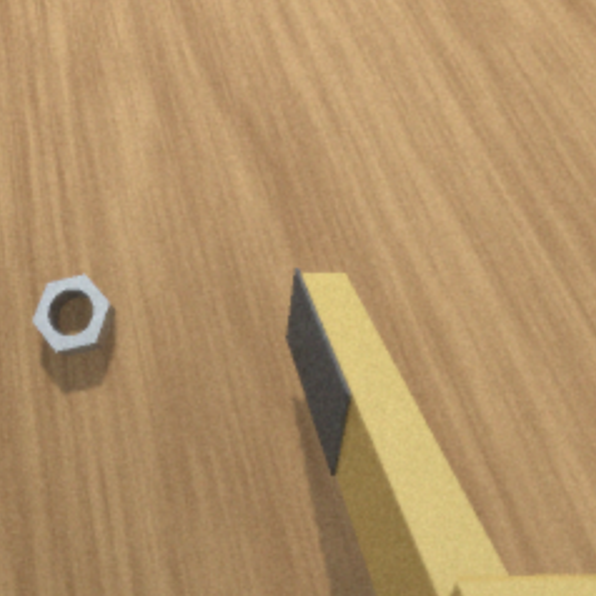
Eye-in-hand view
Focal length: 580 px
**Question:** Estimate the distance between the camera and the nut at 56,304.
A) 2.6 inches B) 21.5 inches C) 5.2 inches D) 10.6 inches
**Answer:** C

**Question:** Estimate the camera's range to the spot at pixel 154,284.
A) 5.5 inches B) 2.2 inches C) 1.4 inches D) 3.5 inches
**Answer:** A

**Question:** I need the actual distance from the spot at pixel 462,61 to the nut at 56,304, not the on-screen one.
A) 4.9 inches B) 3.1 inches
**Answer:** A

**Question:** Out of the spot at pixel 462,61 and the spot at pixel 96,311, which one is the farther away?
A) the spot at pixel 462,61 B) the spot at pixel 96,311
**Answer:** A

